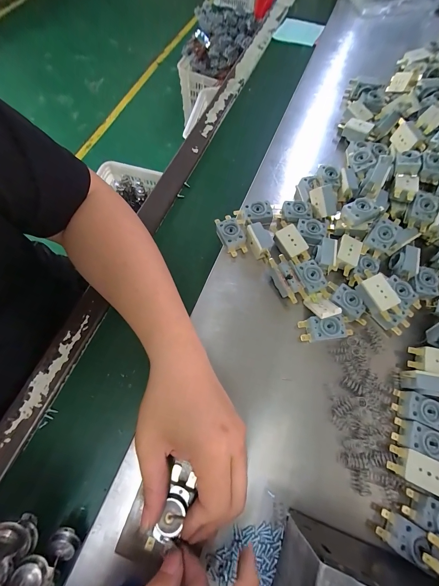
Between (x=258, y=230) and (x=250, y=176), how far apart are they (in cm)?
30.7

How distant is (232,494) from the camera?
18.3 centimetres

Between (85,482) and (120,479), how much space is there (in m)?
0.051

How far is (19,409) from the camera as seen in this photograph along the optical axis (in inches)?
10.88

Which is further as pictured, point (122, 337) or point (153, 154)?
point (153, 154)

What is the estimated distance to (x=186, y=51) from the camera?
1.262 metres

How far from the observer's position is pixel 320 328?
0.279 meters

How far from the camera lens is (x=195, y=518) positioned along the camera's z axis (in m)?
0.182

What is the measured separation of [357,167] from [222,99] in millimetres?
292

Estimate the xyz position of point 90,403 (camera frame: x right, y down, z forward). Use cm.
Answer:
(-14.2, 12.1, 28.4)

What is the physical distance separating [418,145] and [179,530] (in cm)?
51.5

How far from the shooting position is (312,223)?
0.329 metres

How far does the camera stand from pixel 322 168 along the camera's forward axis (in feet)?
1.210

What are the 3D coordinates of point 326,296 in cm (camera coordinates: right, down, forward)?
(12.7, 0.4, 30.5)

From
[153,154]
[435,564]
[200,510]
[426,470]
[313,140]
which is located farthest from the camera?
[153,154]

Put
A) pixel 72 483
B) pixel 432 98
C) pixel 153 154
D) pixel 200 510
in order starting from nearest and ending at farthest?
pixel 200 510 < pixel 72 483 < pixel 432 98 < pixel 153 154

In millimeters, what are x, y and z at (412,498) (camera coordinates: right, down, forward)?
(177, 188, 237)

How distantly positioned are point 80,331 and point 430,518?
388 millimetres

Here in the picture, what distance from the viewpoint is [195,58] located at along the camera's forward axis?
124.7 centimetres

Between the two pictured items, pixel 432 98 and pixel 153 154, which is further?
pixel 153 154

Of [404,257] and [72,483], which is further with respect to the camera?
[404,257]

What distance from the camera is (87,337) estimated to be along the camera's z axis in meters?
0.309

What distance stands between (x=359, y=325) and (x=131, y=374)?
27.2 cm
